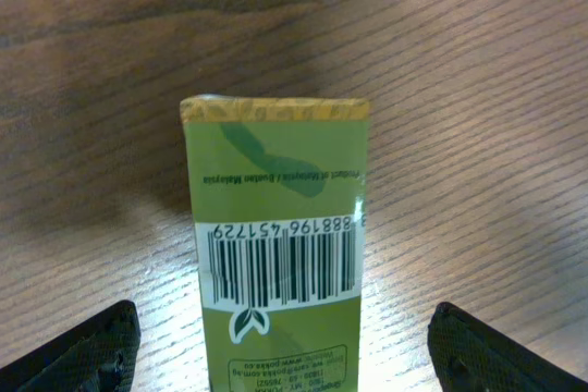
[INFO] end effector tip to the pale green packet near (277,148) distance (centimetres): 5.1
